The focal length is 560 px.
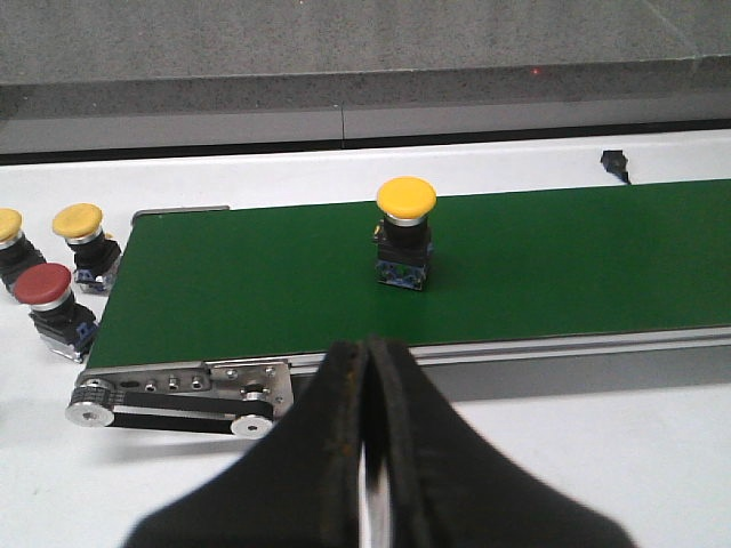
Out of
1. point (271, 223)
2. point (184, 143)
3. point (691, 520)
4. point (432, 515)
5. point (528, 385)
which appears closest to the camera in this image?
point (432, 515)

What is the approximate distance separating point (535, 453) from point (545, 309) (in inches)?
3.84

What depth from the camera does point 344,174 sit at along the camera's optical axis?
61.2 centimetres

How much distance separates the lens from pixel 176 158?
0.638 m

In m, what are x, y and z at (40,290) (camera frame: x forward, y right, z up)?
(0.394, -0.227, -0.029)

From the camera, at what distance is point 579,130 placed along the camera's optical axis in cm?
65.5

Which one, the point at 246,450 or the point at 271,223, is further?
the point at 271,223

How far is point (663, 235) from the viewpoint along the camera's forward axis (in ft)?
1.417

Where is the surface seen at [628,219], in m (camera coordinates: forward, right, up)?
(0.447, 0.208, 0.023)

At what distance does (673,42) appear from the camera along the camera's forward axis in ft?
2.005

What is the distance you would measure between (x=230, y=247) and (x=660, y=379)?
34.0 cm

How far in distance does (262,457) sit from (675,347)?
377mm

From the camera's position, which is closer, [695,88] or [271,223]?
[271,223]

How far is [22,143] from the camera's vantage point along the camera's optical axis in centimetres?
62.3

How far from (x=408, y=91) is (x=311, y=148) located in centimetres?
13.1

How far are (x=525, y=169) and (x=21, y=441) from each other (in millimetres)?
517

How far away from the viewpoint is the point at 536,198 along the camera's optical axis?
1.535 ft

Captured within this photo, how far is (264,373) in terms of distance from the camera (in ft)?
1.187

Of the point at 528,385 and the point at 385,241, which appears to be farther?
the point at 528,385

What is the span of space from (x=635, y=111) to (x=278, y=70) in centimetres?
40.0

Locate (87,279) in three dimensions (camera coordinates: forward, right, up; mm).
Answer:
(478, -236, -26)

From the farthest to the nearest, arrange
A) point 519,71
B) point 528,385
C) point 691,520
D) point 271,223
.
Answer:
point 519,71 → point 271,223 → point 528,385 → point 691,520

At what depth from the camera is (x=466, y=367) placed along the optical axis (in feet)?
1.421
